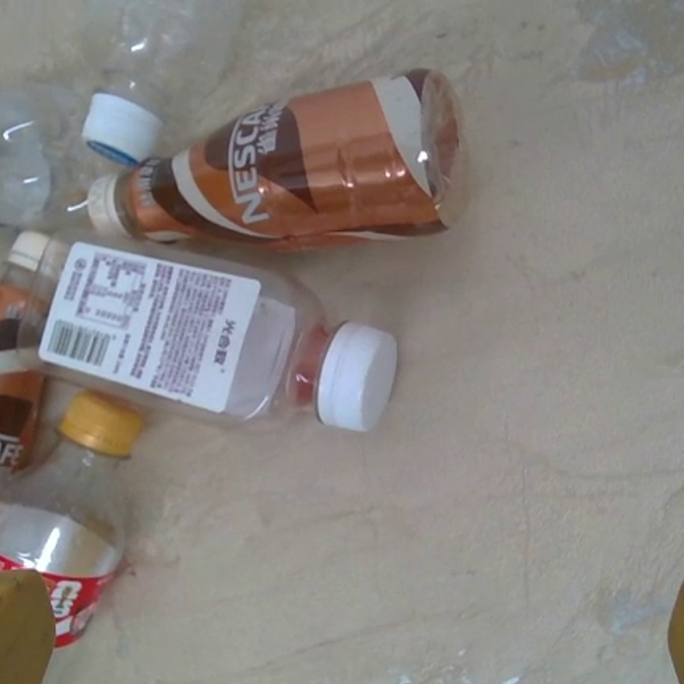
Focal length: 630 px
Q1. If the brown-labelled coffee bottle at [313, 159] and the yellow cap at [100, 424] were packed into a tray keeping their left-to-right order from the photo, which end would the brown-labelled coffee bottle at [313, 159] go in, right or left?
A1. Right.

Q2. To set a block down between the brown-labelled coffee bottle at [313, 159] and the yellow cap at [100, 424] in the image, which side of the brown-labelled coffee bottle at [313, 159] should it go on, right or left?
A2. Left.

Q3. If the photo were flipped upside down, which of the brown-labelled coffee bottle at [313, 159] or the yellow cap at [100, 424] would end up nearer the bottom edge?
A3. The brown-labelled coffee bottle.

